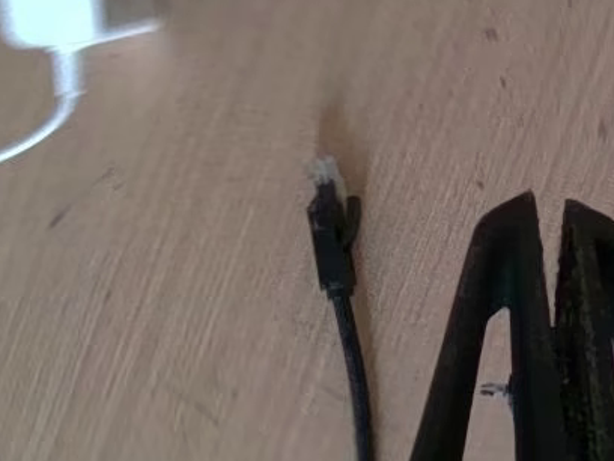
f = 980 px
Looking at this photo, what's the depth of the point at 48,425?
13.4 in
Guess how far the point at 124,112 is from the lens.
13.4 in
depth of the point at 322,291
12.5 in
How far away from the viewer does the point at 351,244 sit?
12.3 in
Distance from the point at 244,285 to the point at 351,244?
1.5 in
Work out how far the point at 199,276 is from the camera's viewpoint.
12.9 in
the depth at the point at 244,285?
12.8 in
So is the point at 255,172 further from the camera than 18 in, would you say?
Nope
